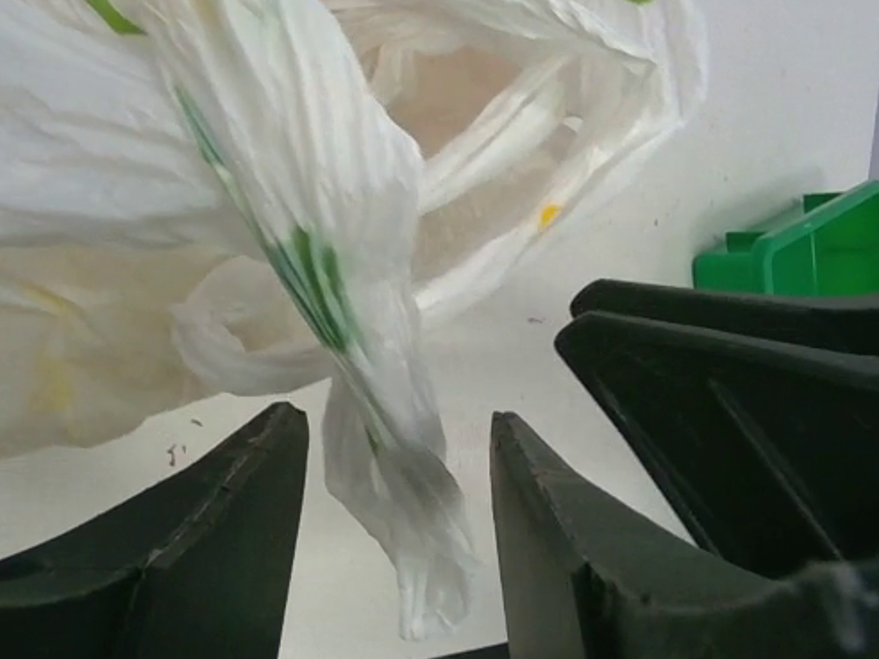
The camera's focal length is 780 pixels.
end effector approach distance the bag at pixel <106, 174> ... 1.1 centimeters.
side shift to align with the bag at pixel <106, 174> ... Left 4.3 centimeters.
